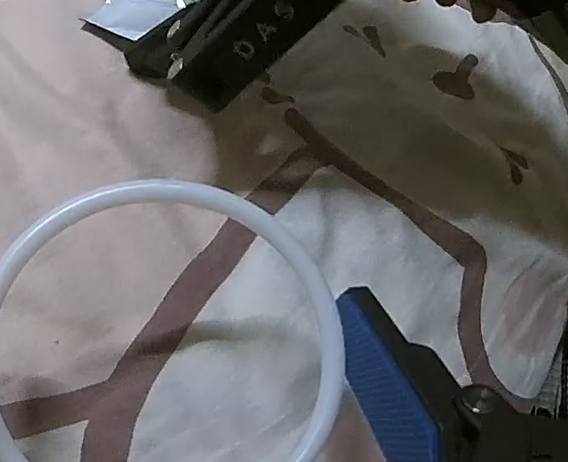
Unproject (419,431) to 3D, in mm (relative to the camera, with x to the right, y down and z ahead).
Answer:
(25, 35, 84)

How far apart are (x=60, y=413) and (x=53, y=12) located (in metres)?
0.17

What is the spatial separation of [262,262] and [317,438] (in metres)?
0.07

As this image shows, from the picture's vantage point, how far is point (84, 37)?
196 mm

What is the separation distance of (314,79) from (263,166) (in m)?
0.06

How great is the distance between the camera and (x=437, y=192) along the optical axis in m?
0.21

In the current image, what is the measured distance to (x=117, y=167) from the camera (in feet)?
0.57

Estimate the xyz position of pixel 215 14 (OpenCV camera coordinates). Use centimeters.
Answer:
(-1.8, -6.3, 14.0)

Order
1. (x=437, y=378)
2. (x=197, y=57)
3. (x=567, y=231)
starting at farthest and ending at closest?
1. (x=567, y=231)
2. (x=197, y=57)
3. (x=437, y=378)

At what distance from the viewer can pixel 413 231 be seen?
0.637 feet

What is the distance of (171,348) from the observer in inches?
5.96

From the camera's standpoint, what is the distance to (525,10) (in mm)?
152

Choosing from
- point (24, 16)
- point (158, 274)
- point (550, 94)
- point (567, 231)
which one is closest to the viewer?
point (158, 274)

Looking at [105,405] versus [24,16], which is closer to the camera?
[105,405]

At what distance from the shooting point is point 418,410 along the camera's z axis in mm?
85

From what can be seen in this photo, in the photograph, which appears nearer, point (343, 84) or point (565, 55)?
point (565, 55)

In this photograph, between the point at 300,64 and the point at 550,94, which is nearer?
the point at 300,64

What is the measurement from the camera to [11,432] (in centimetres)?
12.4

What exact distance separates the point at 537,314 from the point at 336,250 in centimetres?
10.0

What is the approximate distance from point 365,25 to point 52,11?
155 mm

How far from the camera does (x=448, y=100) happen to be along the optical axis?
0.24m

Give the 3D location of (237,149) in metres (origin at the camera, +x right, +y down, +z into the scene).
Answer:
(-0.017, -0.031, 0.191)

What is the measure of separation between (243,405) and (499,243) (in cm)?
12.7
